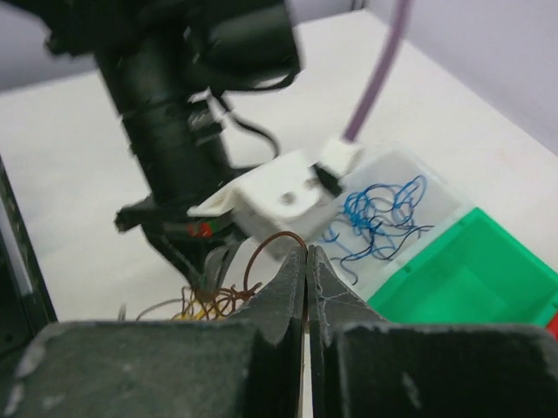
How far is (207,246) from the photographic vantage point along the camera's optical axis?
9.86 inches

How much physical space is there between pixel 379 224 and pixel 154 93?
1.021ft

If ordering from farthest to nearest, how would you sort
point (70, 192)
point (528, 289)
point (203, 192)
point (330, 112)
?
1. point (330, 112)
2. point (70, 192)
3. point (528, 289)
4. point (203, 192)

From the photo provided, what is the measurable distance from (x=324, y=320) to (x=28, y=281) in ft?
1.361

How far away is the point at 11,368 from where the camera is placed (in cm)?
34.5

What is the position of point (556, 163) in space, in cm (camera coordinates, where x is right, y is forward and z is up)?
(43.7, 55.5, 7.2)

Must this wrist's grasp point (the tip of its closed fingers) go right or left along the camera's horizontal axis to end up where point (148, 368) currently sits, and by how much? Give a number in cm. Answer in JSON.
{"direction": "left", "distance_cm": 2.2}

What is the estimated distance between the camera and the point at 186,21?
21.2cm

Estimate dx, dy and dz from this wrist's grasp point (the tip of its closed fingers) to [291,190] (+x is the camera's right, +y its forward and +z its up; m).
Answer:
(-0.004, 0.037, 0.027)

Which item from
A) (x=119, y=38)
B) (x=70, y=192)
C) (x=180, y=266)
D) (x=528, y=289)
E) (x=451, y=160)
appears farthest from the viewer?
(x=451, y=160)

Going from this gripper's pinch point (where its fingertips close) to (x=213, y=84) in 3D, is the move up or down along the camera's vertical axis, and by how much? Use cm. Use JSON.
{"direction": "up", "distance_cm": 9.0}

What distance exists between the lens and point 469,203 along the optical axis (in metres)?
0.393

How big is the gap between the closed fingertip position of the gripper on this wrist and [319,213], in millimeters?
43

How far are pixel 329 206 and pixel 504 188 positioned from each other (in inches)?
17.36

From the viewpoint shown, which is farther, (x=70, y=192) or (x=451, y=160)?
(x=451, y=160)

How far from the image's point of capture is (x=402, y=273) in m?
0.337

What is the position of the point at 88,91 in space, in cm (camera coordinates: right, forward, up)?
(-27.4, 56.8, 17.0)

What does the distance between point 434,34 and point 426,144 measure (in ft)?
0.921

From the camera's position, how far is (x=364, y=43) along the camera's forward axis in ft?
2.344

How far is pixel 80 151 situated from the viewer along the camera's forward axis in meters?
0.501

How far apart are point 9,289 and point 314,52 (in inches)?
22.32

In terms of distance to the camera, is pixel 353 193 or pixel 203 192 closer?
pixel 203 192

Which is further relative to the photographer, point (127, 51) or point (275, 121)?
point (275, 121)

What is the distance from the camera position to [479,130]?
0.588m

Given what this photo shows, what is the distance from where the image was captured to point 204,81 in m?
0.222

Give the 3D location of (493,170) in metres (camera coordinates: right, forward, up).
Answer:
(0.322, 0.537, 0.058)

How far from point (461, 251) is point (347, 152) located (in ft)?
0.988
